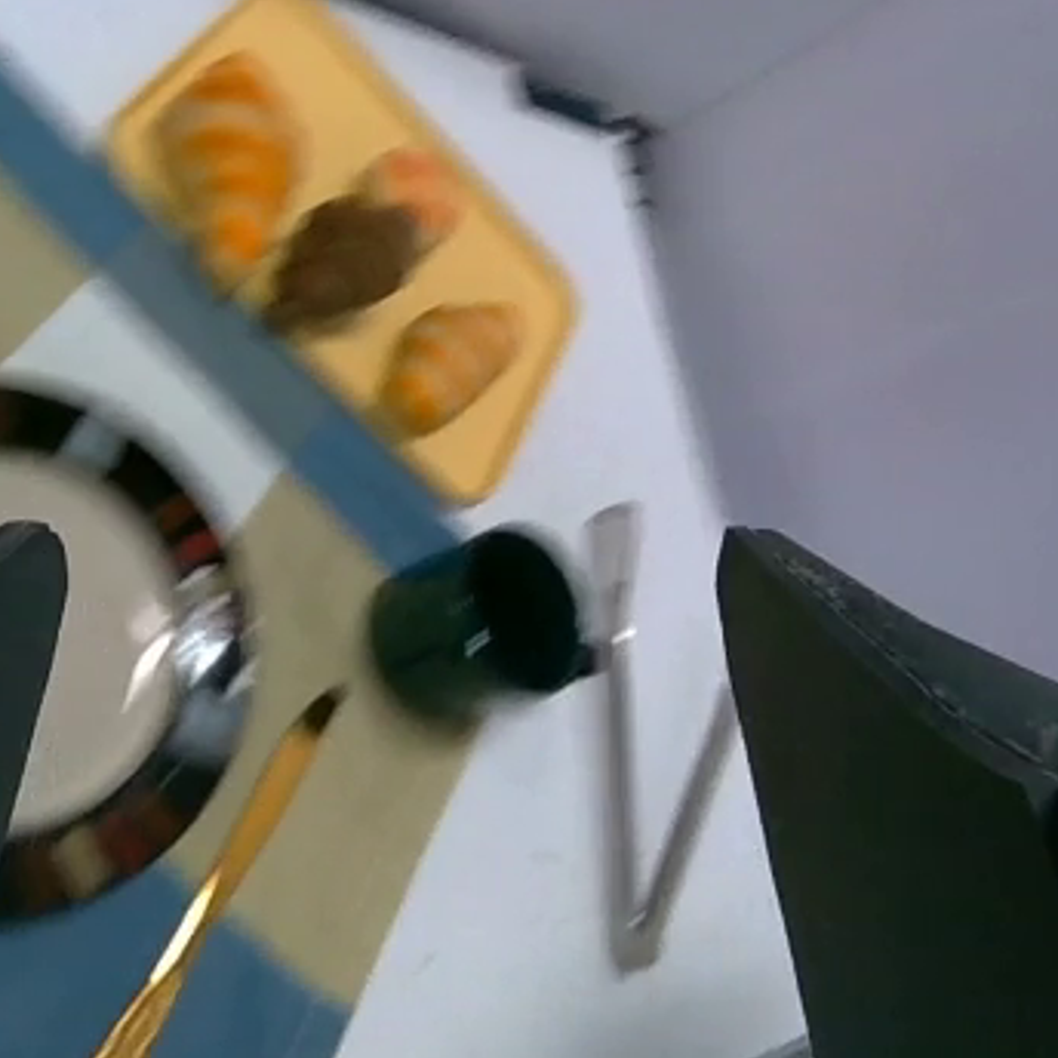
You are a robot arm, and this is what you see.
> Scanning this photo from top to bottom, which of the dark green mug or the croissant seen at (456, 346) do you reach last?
the dark green mug
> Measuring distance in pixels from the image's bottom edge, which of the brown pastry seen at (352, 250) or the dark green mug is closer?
the dark green mug
